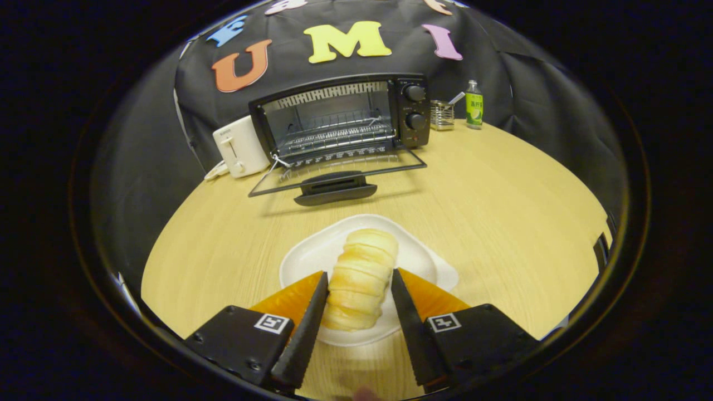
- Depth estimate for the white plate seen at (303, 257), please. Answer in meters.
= 0.200
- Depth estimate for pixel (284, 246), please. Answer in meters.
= 0.217
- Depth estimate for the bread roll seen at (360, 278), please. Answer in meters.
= 0.137
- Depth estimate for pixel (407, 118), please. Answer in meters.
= 0.285
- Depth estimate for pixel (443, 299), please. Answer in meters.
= 0.091
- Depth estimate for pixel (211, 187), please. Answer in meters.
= 0.400
